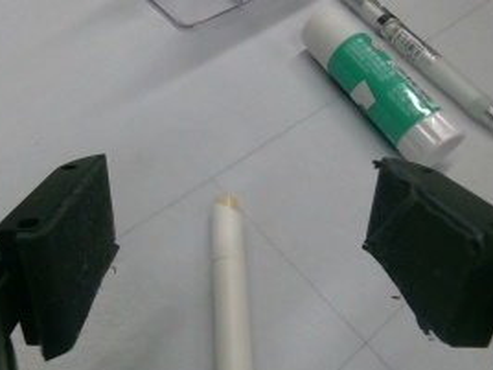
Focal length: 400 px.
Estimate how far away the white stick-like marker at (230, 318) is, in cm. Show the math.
Real size ≈ 1.3 cm
Endpoints: (214, 319), (249, 318)
Apparent size = √((249 − 214)² + (319 − 318)²) = 35 px
Depth = focal length × real size / apparent size = 400 × 1.3 / 35 = 14.9 cm
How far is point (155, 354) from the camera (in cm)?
14.2
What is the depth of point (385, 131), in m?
0.188
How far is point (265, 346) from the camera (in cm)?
14.5
